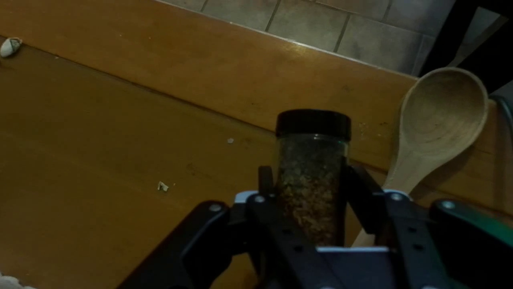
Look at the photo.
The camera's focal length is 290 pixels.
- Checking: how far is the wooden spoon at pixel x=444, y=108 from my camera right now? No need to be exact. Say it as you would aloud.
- Twenty-one centimetres.
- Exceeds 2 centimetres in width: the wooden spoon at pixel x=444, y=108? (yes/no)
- Yes.
